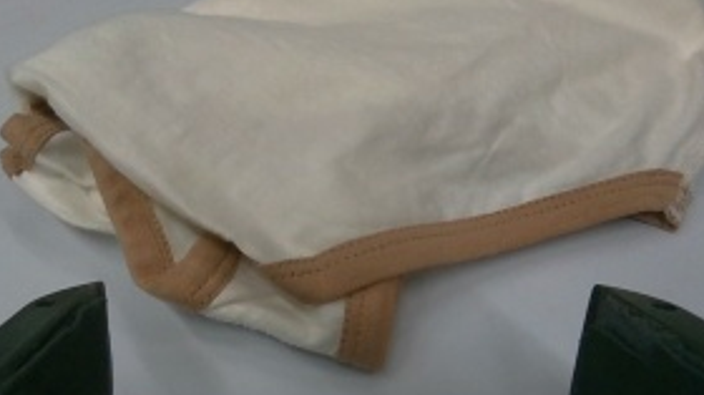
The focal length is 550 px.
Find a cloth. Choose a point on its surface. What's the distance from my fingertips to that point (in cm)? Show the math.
Where the fingertips would meet: at (329, 313), depth ≈ 11.2 cm
Cloth: at (320, 137), depth ≈ 14.5 cm
Ahead = object depth − fingertip depth = 14.5 − 11.2 = 3.3 cm
Right of the fingertips ≈ 0.0 cm
Down from the fingertips ≈ -4.5 cm
Total distance = √(ahead² + right² + down²) = √(3.3² + 0.0² + (-4.5)²) = 5.6 cm
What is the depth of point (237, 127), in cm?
14.4
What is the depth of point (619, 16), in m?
0.202
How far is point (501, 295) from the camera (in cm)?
14.6
